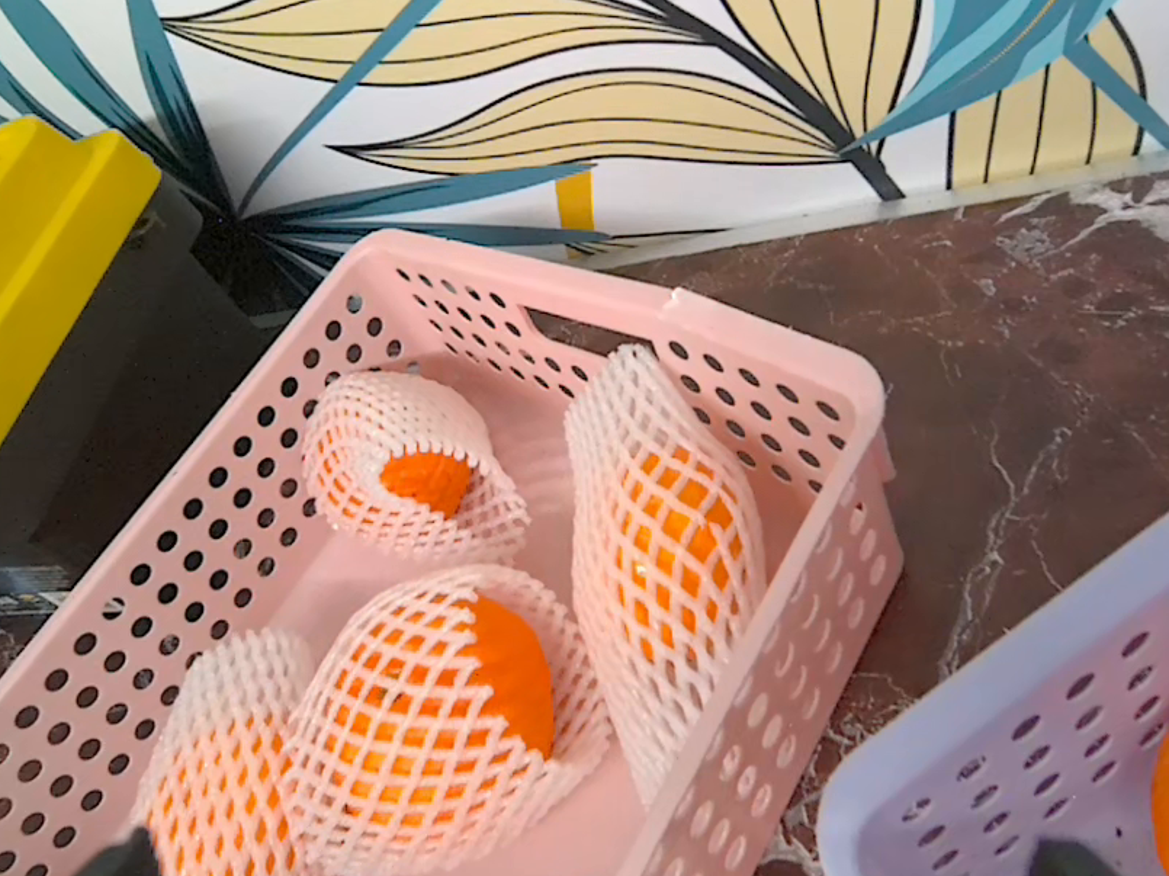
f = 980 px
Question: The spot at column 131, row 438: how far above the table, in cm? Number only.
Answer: 8.4

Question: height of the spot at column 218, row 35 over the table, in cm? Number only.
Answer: 15.2

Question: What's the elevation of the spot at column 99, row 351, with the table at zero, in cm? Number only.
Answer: 11.8

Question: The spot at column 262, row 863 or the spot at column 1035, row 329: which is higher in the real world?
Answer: spot at column 262, row 863

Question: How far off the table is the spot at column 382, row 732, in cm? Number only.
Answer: 6.2

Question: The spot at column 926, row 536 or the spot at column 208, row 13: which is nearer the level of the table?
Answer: spot at column 926, row 536

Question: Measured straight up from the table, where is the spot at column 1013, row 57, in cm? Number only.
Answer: 3.9

